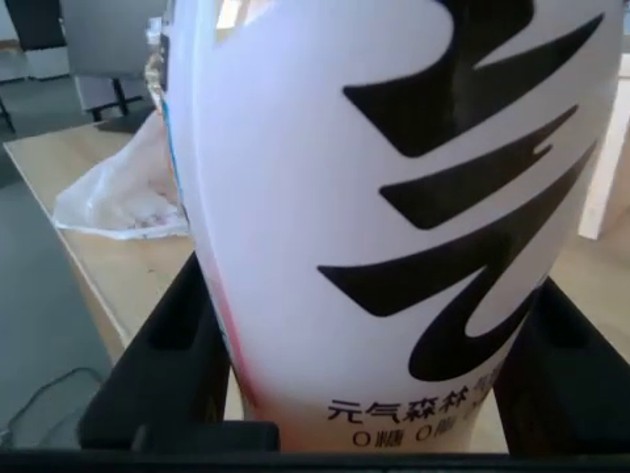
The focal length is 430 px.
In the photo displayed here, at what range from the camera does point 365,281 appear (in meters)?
0.061

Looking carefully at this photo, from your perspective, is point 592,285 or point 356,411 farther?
point 592,285

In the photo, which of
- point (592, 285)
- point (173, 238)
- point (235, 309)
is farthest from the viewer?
point (173, 238)

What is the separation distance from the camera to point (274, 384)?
0.253ft

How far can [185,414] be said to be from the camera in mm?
67

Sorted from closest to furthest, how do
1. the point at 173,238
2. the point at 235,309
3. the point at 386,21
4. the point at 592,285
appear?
the point at 386,21 < the point at 235,309 < the point at 592,285 < the point at 173,238

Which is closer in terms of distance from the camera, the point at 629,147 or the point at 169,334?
the point at 169,334

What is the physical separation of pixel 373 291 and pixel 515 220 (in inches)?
0.88

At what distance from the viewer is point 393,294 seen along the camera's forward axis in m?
0.063

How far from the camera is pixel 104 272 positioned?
0.485 meters

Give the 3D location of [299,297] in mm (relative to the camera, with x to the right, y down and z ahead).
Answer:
(-2, 9, 64)

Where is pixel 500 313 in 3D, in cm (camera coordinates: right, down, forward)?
(3.0, 1.3, 7.0)

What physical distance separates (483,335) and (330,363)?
0.026 metres

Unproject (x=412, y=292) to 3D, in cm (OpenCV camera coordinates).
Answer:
(1.4, 0.8, 6.3)

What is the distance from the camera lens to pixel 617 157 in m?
0.405

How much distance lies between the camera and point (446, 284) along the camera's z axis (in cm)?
6.3

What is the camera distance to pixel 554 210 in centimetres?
6.2

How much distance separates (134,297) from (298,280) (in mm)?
418

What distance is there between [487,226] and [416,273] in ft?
0.038

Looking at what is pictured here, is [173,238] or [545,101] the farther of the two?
[173,238]

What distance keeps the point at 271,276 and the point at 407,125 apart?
0.029m

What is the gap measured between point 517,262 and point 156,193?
2.202 ft

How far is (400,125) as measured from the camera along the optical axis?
0.050 m
